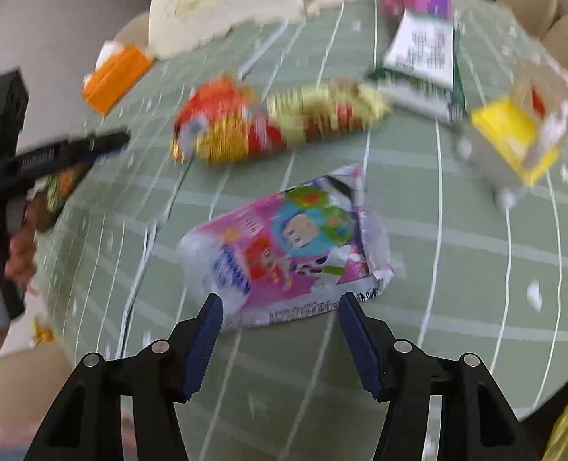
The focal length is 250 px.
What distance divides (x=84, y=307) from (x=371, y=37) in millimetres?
428

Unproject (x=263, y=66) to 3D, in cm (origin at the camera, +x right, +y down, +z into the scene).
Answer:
(-2.1, -17.8, 22.7)

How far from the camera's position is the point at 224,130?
16.4 cm

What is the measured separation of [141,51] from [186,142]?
1.296ft

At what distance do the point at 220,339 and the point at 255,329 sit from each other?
0.080ft

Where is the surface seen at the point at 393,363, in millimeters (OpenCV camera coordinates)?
(36, 43, 67)

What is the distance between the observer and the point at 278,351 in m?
0.123

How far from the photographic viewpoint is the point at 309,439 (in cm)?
9.9

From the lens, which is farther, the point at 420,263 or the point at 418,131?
the point at 418,131

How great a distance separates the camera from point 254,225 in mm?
132

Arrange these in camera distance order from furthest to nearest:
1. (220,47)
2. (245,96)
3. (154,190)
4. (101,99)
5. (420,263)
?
1. (101,99)
2. (220,47)
3. (154,190)
4. (245,96)
5. (420,263)

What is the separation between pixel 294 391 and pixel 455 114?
7.93 inches

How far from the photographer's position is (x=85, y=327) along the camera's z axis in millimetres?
181

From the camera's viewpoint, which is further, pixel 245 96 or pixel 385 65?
pixel 245 96

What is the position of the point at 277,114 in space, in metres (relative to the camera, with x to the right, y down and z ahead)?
(-0.004, -0.079, 0.157)

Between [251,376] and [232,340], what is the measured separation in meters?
0.025

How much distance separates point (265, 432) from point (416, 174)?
0.581ft

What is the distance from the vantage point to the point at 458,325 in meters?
0.097

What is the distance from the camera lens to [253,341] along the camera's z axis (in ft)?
0.425

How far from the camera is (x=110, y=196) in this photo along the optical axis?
0.769 ft

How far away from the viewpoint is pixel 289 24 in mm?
262

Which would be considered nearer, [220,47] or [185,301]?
[185,301]

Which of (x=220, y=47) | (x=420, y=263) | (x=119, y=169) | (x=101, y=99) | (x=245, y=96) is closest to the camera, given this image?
(x=420, y=263)
